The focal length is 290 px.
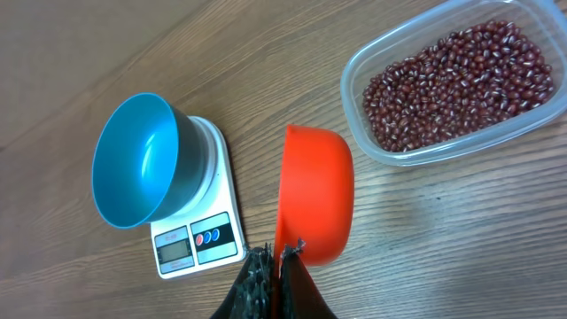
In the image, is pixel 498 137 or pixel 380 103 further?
pixel 380 103

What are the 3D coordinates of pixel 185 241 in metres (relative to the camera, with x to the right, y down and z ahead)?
(-0.130, 0.113, 0.390)

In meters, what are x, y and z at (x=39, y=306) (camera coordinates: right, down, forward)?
(-0.483, 0.296, 0.571)

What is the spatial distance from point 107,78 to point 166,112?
32.9cm

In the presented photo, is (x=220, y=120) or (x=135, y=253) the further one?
(x=135, y=253)

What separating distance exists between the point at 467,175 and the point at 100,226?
0.575m

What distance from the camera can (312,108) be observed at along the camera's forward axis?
1.173 ft

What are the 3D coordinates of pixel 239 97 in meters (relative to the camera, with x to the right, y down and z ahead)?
(-0.061, -0.089, 0.419)

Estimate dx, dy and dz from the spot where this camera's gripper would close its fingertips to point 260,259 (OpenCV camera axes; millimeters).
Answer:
(-6, -6, -14)

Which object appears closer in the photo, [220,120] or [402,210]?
[402,210]

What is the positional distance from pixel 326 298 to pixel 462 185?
0.177m

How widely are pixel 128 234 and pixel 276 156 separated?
30.4 cm

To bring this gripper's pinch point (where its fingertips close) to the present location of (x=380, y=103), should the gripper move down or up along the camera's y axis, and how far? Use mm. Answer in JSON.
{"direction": "up", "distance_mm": 88}

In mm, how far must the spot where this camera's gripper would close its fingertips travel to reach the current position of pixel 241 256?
272

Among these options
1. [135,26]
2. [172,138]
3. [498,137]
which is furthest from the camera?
[135,26]

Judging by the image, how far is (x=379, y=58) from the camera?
0.874ft

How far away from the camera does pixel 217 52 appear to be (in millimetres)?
461

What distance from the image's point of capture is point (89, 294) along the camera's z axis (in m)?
0.501

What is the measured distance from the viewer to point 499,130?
0.661ft

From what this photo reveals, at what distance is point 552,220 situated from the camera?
0.231m

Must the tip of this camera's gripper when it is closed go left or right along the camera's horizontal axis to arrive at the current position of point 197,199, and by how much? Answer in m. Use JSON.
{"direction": "left", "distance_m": 0.109}

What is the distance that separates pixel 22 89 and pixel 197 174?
1.790 ft

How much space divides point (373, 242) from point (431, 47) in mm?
195

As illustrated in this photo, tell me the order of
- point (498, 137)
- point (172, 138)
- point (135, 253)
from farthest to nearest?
point (135, 253)
point (172, 138)
point (498, 137)

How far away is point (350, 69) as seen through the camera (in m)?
0.262

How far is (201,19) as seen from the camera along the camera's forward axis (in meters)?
0.496

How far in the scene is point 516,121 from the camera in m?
0.198
